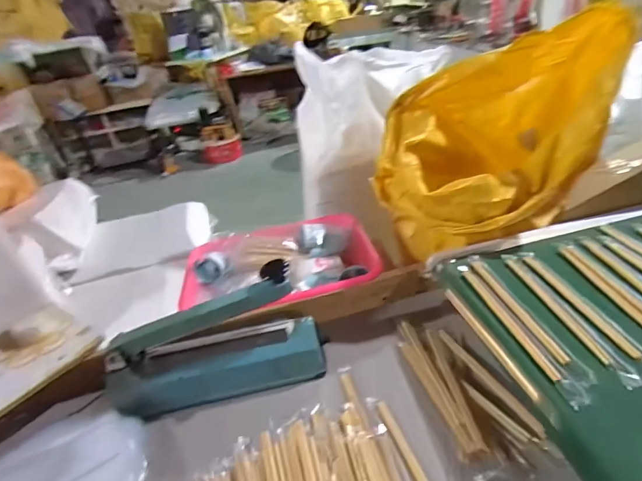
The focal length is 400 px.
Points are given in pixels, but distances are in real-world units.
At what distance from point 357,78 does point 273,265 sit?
2.000 feet

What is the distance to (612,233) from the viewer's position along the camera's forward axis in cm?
60.2

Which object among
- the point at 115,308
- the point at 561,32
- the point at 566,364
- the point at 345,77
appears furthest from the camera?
the point at 115,308

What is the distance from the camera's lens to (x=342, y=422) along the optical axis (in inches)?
20.78

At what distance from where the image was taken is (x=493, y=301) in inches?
20.99

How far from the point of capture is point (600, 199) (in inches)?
25.57

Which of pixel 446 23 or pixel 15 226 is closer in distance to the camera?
pixel 15 226

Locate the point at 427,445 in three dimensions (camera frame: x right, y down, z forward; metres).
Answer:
(0.134, 0.257, 0.493)

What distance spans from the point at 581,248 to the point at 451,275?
207 mm

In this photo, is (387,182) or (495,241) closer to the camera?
(495,241)

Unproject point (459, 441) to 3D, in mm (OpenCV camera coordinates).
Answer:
(171, 248, 482)

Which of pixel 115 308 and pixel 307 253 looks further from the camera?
pixel 115 308

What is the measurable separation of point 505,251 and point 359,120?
1.771 ft

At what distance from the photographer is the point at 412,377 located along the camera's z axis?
1.872ft

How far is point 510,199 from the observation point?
0.61 m

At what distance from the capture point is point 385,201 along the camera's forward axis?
2.438 feet

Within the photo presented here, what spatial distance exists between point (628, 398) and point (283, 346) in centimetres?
42.2

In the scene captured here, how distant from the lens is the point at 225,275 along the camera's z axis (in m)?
0.81

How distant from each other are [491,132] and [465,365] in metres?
0.50

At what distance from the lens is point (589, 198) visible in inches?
25.82

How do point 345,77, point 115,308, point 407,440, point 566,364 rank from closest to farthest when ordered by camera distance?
point 566,364, point 407,440, point 345,77, point 115,308

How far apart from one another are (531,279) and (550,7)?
189.5cm

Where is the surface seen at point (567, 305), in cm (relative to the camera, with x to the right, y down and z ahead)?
(32.4, 8.6, 50.1)
